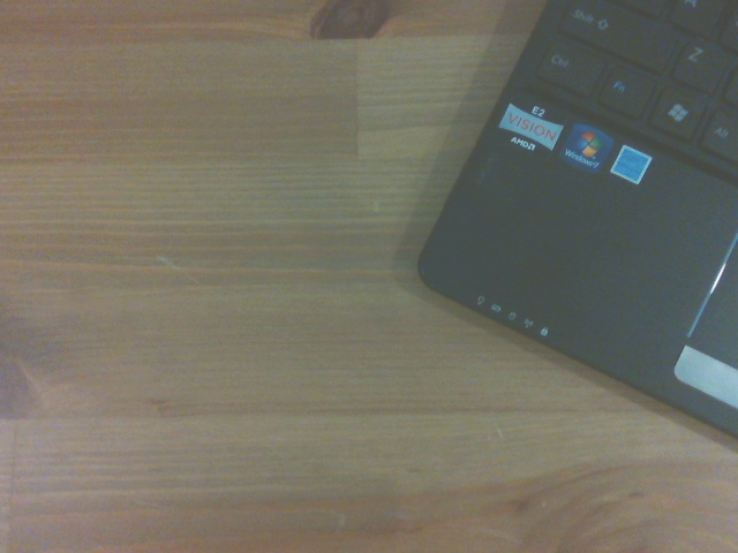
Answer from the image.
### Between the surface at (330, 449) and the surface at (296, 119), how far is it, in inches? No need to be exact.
About 5 in, straight-line.

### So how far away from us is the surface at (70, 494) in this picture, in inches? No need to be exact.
Its depth is about 9 in.

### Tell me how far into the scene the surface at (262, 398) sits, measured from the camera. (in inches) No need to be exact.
Depth: 10 in.

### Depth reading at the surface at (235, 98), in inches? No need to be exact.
That's 10 in.

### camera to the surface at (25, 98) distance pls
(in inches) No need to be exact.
Depth: 10 in.

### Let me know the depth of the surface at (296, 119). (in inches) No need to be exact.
I'd say 10 in.

